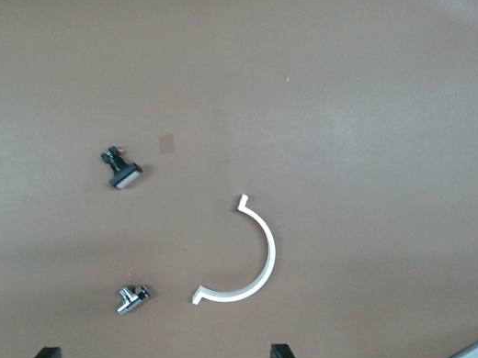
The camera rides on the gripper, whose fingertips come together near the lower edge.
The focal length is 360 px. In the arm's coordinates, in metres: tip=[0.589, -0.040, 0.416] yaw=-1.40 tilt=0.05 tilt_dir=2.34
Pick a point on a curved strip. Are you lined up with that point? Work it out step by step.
Curved strip: at (204, 293)
Where the gripper would land: (195, 227)
Error right in the image ≈ 0.014 m
Error up in the image ≈ -0.105 m
Image right, in the arm's axes = (cos(yaw), sin(yaw)) = (cos(-1.40), sin(-1.40)) = (0.170, -0.985)
Image up, in the arm's axes = (-sin(yaw), cos(yaw)) = (0.985, 0.170)
Move = error right * image right + error up * image up = 0.014 * (0.170, -0.985) + (-0.105) * (0.985, 0.170) = (-0.101, -0.032) m
Goal = tip + move = (0.589, -0.040) + (-0.101, -0.032) = (0.488, -0.072) m
Distance to move = sqrt((-0.101)^2 + (-0.032)^2) = 0.106 m
Lined up (within 0.02 m)? 0.106 >= 0.02, so no
